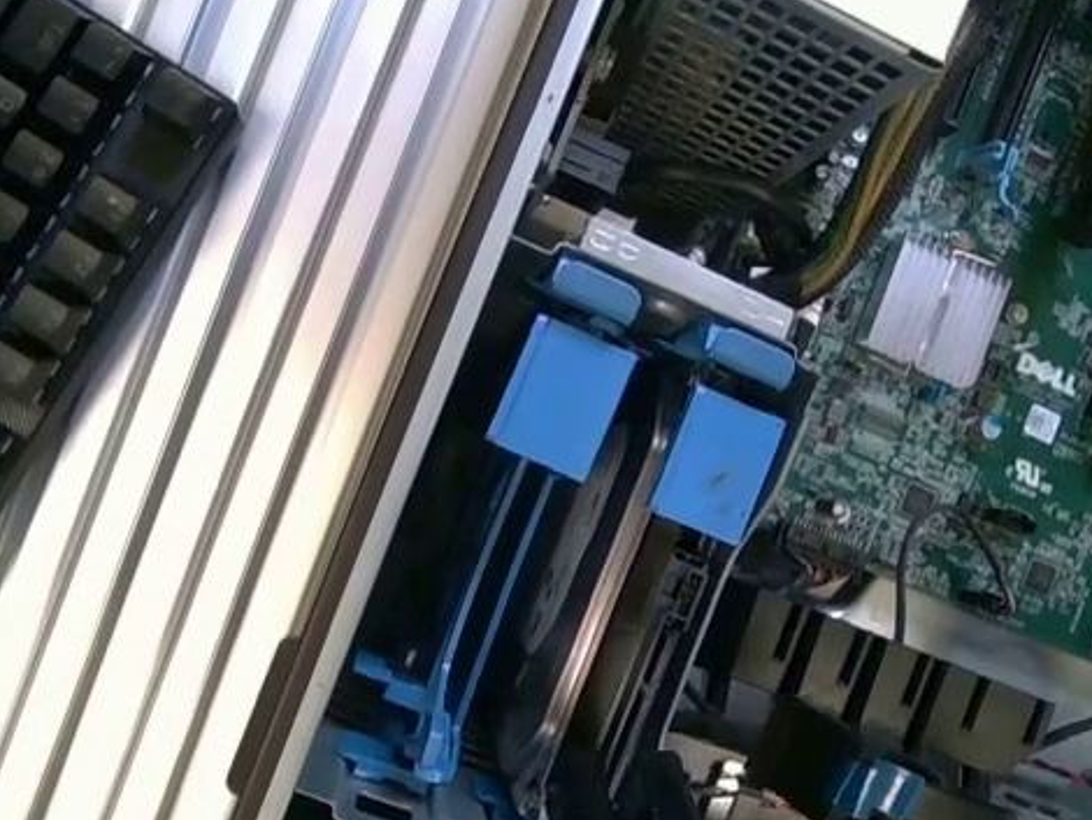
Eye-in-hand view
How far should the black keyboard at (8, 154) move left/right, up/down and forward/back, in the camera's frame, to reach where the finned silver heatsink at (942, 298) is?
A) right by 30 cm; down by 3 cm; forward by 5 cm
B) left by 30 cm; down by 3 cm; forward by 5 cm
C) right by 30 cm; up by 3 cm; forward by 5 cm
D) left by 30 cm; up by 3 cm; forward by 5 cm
A) right by 30 cm; down by 3 cm; forward by 5 cm

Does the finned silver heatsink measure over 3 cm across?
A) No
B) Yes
B) Yes

